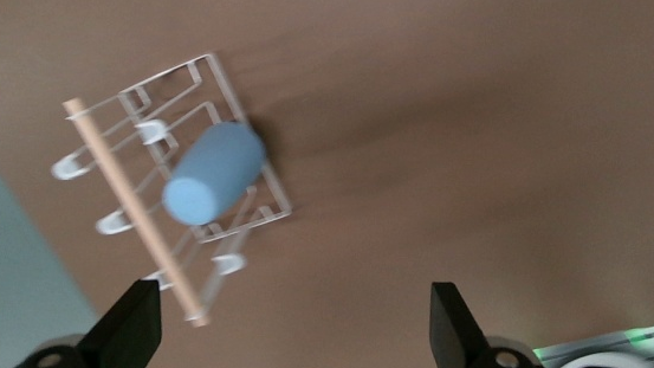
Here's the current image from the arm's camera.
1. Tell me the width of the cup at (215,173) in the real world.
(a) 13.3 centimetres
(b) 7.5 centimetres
(b)
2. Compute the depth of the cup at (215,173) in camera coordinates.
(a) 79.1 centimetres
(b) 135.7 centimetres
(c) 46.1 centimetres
(c)
